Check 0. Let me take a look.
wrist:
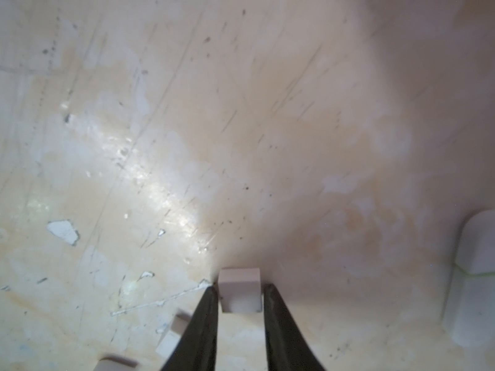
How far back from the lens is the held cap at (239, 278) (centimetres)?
about 8.8 centimeters
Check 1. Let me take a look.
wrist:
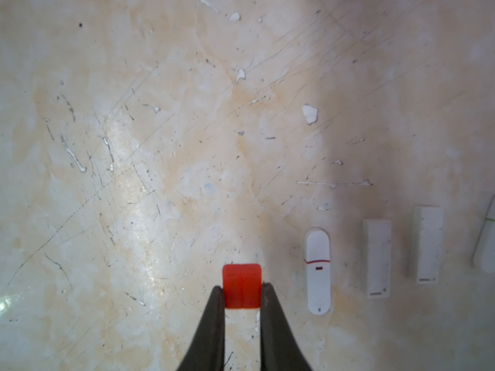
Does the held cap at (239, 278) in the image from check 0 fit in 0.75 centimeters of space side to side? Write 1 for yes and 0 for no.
0
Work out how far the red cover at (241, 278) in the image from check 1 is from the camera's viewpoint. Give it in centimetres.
about 9.0 centimeters
